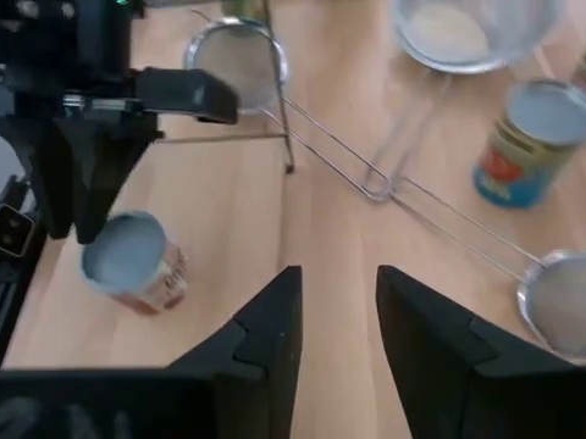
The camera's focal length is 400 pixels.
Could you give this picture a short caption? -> Robot grippers above strainers and cans
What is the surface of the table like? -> It is a light brown, wood-coloured surface.
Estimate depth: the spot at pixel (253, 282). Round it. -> 32 centimetres
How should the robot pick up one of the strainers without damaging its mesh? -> Grip it by the wire handle or the rim, and avoid pressing on the fine mesh.
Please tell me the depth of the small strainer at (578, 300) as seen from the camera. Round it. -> 29 centimetres
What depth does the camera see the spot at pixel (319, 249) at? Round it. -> 37 centimetres
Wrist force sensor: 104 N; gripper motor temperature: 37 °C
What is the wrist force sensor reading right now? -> 104 N
